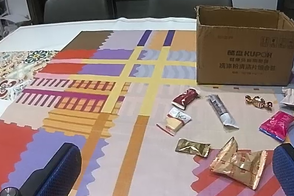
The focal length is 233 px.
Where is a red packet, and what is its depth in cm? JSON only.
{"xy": [185, 96], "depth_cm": 50.0}
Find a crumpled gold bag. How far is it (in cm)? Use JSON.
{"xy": [239, 162], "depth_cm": 33.4}
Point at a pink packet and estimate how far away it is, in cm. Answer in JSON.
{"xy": [278, 124], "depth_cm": 40.8}
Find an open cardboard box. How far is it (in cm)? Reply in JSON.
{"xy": [245, 56], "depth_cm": 50.2}
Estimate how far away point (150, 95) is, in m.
0.534
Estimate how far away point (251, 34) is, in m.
0.468
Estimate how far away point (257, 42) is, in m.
0.479
